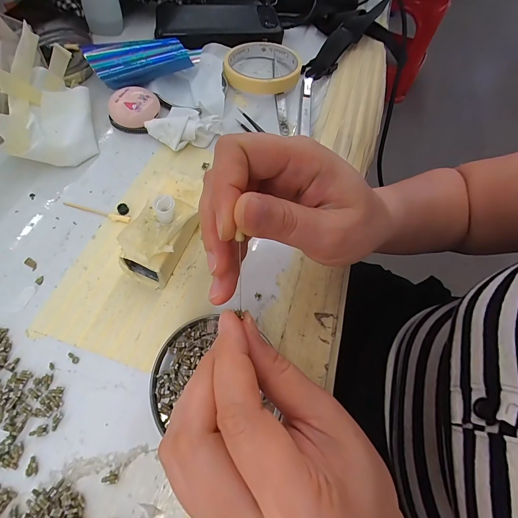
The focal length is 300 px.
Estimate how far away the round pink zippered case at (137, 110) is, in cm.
29.7
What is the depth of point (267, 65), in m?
0.335
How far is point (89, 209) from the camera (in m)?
0.243
